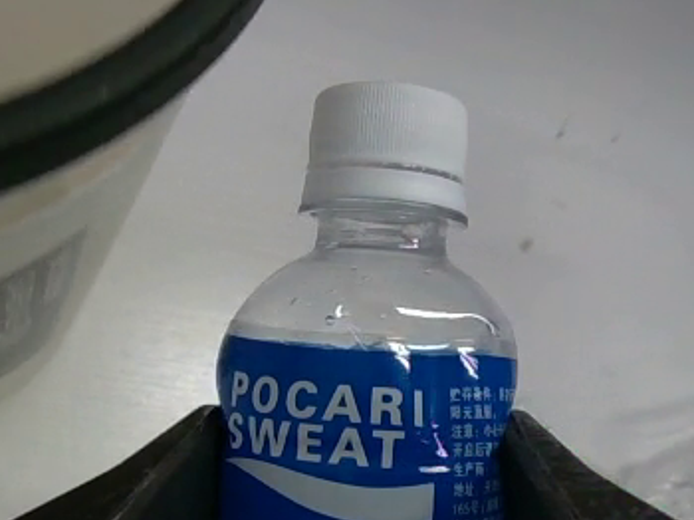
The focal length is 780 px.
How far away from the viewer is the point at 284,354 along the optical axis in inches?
4.82

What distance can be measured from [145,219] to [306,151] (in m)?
0.097

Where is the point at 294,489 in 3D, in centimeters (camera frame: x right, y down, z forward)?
(-0.8, 3.5, 11.8)

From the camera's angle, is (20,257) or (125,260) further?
(125,260)

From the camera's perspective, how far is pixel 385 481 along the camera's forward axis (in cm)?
11.5

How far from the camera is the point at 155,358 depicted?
13.96 inches

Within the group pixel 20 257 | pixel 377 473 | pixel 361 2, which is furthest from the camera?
pixel 361 2

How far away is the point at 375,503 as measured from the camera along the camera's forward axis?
115 millimetres

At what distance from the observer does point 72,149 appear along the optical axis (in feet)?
0.395

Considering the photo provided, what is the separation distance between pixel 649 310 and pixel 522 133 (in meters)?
0.139

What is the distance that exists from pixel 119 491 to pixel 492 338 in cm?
6.5

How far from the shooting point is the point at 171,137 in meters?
0.401

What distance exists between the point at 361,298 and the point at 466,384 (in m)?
0.022

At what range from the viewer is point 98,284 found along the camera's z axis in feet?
1.173

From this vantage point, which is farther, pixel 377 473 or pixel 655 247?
pixel 655 247

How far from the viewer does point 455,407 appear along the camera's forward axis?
0.394 ft

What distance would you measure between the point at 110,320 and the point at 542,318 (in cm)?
24.0

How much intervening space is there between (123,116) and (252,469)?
5.9 centimetres

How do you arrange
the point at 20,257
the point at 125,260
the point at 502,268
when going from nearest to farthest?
the point at 20,257 → the point at 125,260 → the point at 502,268

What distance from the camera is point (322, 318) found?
0.125m

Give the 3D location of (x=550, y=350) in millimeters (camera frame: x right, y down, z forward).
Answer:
(118, 52, 441)

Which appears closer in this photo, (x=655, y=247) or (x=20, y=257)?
(x=20, y=257)

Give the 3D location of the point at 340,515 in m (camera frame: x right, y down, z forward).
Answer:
(-0.001, 0.039, 0.115)
